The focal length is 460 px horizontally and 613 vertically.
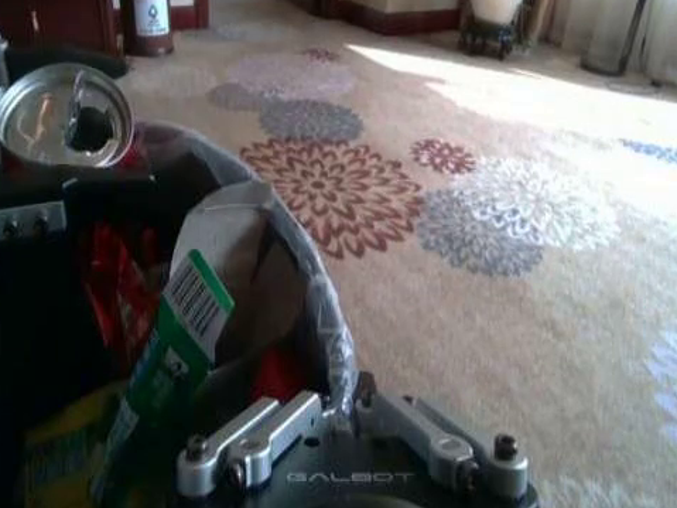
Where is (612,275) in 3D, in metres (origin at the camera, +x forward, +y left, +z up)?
(1.066, -0.611, -0.035)

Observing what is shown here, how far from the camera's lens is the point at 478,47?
99.84 inches

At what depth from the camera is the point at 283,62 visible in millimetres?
2104

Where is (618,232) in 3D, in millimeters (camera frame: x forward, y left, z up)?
(1208, -708, 41)

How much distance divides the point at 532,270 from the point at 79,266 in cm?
99.3

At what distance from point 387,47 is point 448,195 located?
1408mm

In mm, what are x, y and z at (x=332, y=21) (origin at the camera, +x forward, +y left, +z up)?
(2837, 37, 1081)

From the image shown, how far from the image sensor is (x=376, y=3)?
108.01 inches

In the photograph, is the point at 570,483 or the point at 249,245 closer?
the point at 249,245

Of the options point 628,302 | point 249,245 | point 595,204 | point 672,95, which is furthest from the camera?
point 672,95

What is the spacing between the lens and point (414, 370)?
0.80 meters

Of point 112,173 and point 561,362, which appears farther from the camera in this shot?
point 561,362

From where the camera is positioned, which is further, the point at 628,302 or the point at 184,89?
the point at 184,89

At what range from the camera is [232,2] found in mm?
3104

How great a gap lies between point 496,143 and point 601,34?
151.8 centimetres

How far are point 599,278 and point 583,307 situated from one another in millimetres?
127

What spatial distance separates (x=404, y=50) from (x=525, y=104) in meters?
0.77

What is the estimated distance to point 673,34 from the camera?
7.636 ft

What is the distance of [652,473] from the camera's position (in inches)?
27.41

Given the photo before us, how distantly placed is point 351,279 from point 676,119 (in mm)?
1745

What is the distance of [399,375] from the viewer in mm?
780

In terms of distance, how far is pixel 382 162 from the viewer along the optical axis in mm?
1391

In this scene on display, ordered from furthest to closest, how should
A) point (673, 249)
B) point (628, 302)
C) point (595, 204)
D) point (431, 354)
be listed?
point (595, 204), point (673, 249), point (628, 302), point (431, 354)
